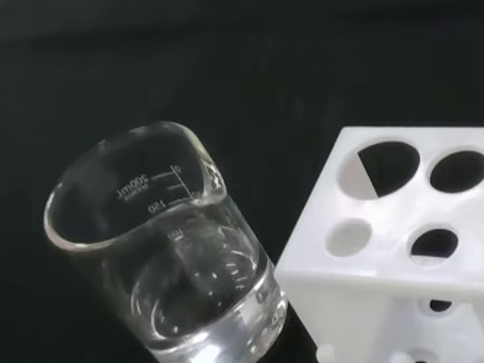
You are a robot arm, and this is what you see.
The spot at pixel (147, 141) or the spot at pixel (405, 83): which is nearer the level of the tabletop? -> It's the spot at pixel (405, 83).
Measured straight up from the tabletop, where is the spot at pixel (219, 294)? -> It's 3.8 centimetres up.
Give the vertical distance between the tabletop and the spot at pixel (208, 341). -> Its height is 2.3 centimetres.
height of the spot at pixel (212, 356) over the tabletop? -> Its height is 1.5 centimetres.
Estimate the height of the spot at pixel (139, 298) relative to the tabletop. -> It's 5.7 centimetres up.
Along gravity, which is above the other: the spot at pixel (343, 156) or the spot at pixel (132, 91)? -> The spot at pixel (343, 156) is higher.
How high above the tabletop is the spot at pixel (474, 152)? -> Its height is 8.2 centimetres.
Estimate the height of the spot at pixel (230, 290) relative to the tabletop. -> Its height is 3.6 centimetres.
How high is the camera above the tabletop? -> It's 30.2 centimetres up.
